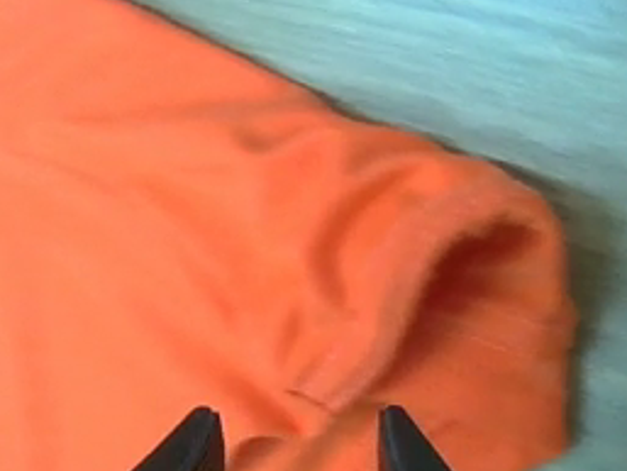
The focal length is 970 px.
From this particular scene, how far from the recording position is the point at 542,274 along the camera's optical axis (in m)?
0.187

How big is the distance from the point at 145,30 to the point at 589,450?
143 mm

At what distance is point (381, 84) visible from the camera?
0.690 feet

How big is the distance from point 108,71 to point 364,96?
0.236ft

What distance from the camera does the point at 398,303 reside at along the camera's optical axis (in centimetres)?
19.4

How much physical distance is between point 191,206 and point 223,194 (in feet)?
0.041

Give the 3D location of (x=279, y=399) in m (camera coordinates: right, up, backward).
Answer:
(-0.008, -0.039, -0.230)

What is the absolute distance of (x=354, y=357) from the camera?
0.201 meters

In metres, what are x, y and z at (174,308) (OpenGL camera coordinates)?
(-0.035, -0.019, -0.247)

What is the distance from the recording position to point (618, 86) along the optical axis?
0.181 metres

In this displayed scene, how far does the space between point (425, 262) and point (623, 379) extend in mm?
45

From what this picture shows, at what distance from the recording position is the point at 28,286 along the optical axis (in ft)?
0.917

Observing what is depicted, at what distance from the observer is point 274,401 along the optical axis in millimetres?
231

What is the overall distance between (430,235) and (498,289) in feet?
0.063

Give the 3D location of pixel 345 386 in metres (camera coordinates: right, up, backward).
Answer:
(0.007, -0.033, -0.205)

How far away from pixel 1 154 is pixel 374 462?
13.8 cm

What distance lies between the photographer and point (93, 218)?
257 mm

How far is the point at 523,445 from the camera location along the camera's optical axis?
0.650 ft
